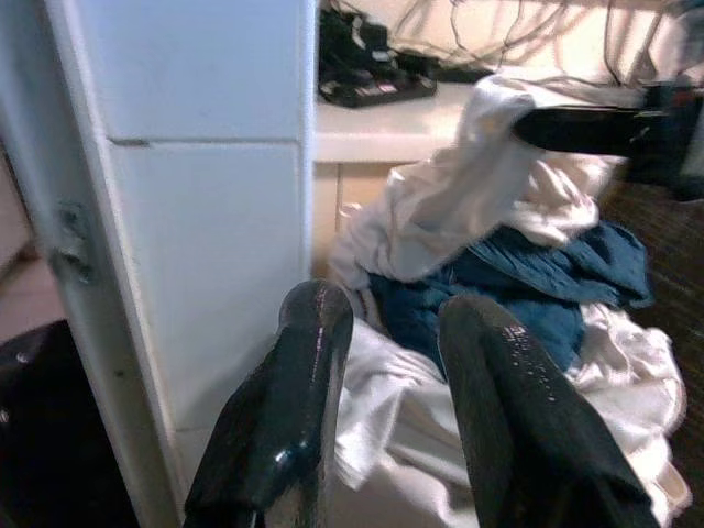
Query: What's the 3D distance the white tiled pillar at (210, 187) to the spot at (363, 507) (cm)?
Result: It's about 25.9 cm.
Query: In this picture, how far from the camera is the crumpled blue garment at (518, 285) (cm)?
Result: Close to 45.2 cm.
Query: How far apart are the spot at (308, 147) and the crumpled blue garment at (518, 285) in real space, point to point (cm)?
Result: Around 26.6 cm.
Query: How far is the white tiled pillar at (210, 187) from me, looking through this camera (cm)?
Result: 29.9 cm, roughly.
